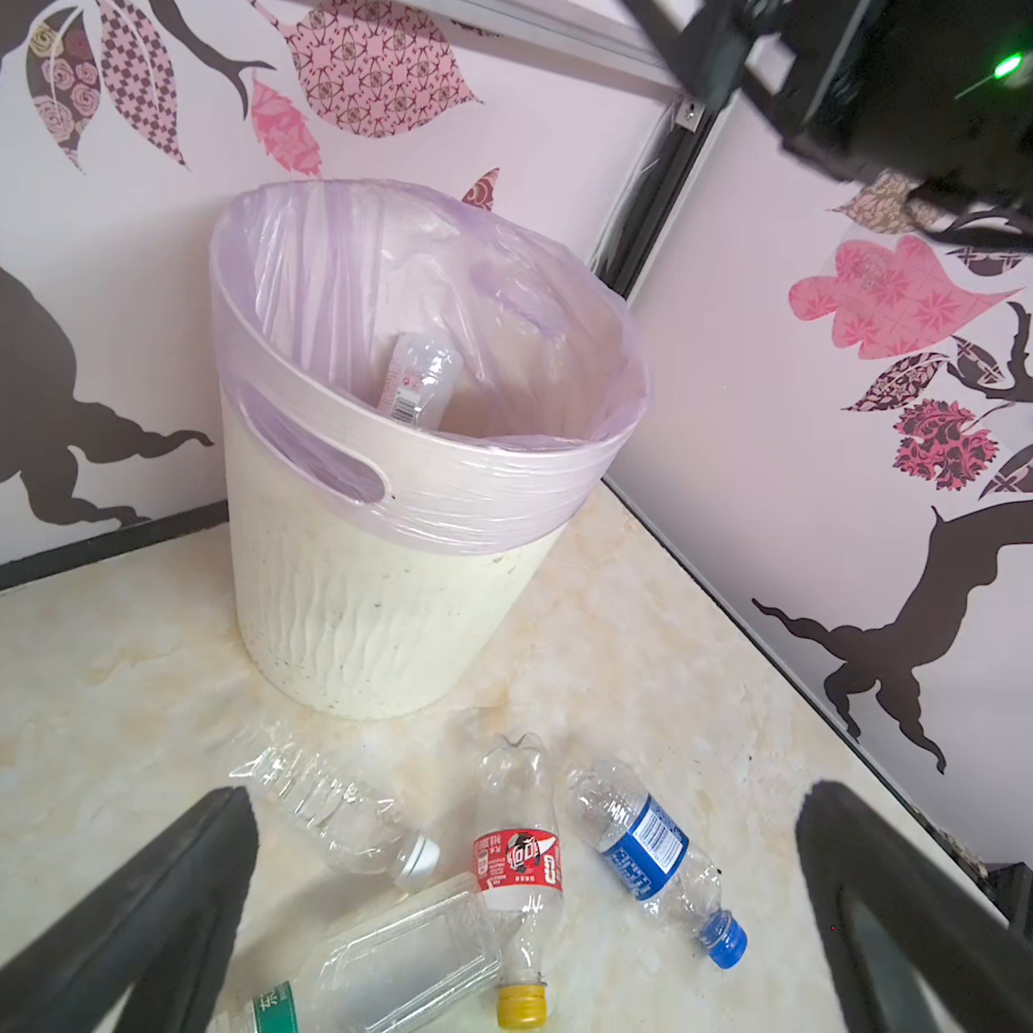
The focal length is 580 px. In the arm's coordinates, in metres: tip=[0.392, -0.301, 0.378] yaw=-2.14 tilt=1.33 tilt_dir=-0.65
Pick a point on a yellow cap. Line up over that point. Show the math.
Yellow cap: at (522, 1002)
Going straight down, the gripper lands: below the picture
Offset right in the picture ≈ 0.114 m
Offset up in the picture ≈ 0.036 m
Picture right, in the arm's axes = (cos(yaw), sin(yaw)) = (cos(-2.14), sin(-2.14)) = (-0.539, -0.842)
Picture up, in the arm's axes = (-sin(yaw), cos(yaw)) = (0.842, -0.539)
Move = offset right · picture right + offset up · picture up = 0.114 · (-0.539, -0.842) + 0.036 · (0.842, -0.539) = (-0.031, -0.115) m
Goal = tip + move = (0.392, -0.301) + (-0.031, -0.115) = (0.361, -0.416) m
Length of the move = √((-0.031)² + (-0.115)²) = 0.119 m
Lined up before moving (within 0.02 m)? 0.119 ≥ 0.02, so no
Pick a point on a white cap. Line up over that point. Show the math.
White cap: at (412, 880)
Going straight down, the gripper lands: below the picture
Offset right in the picture ≈ 0.043 m
Offset up in the picture ≈ 0.095 m
Picture right, in the arm's axes = (cos(yaw), sin(yaw)) = (cos(-2.14), sin(-2.14)) = (-0.539, -0.842)
Picture up, in the arm's axes = (-sin(yaw), cos(yaw)) = (0.842, -0.539)
Move = offset right · picture right + offset up · picture up = 0.043 · (-0.539, -0.842) + 0.095 · (0.842, -0.539) = (0.057, -0.087) m
Goal = tip + move = (0.392, -0.301) + (0.057, -0.087) = (0.449, -0.388) m
Length of the move = √(0.057² + (-0.087)²) = 0.104 m
Lined up before moving (within 0.02 m)? 0.104 ≥ 0.02, so no
